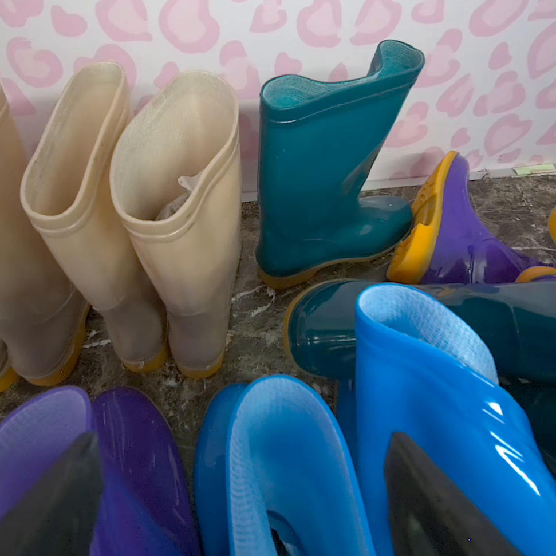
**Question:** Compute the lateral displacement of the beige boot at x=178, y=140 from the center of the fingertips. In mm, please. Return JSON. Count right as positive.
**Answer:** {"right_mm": -54}

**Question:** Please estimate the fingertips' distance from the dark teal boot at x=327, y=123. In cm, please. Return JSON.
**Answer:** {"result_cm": 27.3}

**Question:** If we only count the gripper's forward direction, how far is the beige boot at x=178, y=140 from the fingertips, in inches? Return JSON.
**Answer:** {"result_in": 10.7}

